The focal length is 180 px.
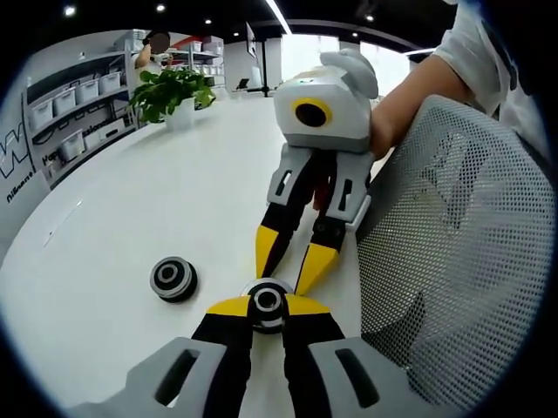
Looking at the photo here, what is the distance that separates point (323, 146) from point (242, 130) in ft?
1.520

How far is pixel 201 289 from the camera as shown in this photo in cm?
14.5

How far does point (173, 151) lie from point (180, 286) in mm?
431

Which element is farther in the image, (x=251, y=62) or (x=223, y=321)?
(x=251, y=62)

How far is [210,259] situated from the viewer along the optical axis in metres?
0.171

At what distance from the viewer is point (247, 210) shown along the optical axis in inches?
9.03

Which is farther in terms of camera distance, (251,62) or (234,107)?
(251,62)

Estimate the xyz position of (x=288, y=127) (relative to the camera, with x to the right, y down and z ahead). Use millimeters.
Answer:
(10, -64, 129)

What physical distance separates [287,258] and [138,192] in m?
0.294

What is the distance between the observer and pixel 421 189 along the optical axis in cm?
14.8

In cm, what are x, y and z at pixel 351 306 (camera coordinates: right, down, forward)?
(6.5, 8.0, 13.2)

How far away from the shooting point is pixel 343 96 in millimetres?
89

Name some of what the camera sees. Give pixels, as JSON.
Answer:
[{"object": "dull black rubber ring", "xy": [157, 279]}]

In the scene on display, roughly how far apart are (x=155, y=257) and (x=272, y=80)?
550.6 centimetres

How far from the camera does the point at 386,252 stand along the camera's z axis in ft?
0.566

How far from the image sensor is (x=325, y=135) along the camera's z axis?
0.124 metres

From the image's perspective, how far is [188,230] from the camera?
0.665 feet

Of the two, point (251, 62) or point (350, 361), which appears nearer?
point (350, 361)
